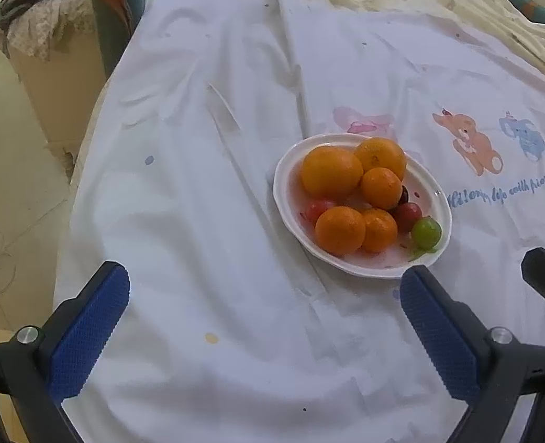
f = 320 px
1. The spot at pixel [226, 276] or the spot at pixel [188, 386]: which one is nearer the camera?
The spot at pixel [188, 386].
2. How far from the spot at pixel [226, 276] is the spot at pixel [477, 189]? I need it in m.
0.326 metres.
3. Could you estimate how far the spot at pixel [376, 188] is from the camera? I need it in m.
0.300 metres.
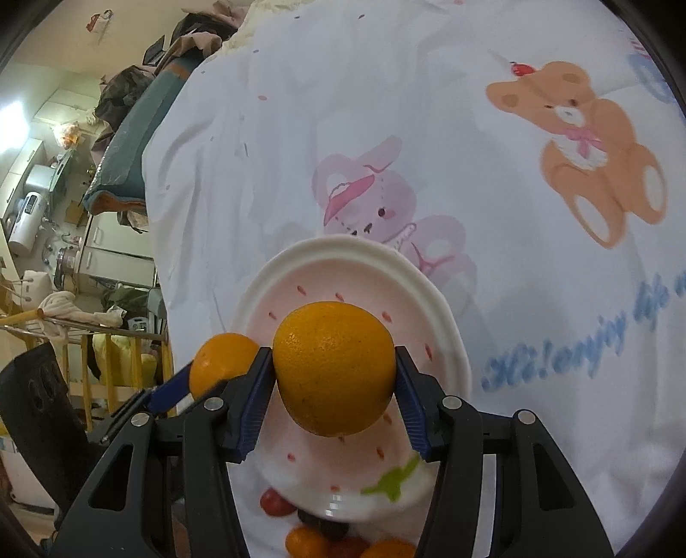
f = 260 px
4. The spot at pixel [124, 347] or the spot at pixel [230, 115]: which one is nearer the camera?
The spot at pixel [230, 115].
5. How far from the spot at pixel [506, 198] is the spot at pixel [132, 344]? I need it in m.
1.761 metres.
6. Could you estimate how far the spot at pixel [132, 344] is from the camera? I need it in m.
1.230 metres.
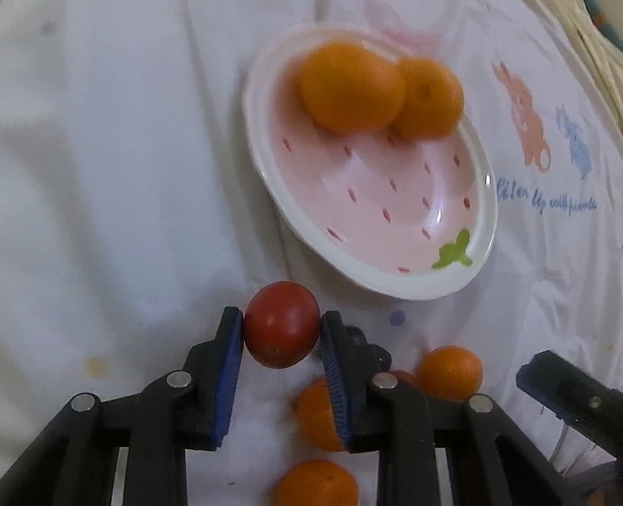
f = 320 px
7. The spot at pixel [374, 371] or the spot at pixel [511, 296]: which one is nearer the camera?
The spot at pixel [374, 371].
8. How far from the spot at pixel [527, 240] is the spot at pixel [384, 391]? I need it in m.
0.245 metres.
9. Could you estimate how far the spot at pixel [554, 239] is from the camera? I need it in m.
0.284 metres.
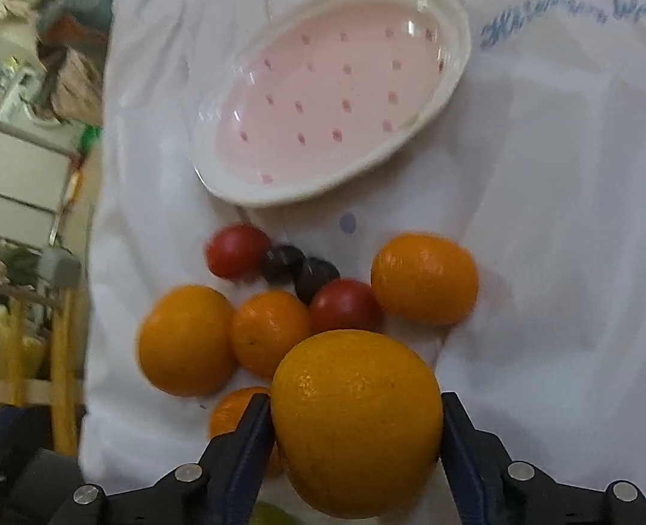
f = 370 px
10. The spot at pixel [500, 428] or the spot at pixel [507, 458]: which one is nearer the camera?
The spot at pixel [507, 458].
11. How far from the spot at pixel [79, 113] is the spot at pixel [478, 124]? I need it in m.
0.899 metres.
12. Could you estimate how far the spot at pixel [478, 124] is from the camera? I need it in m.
0.165 metres.
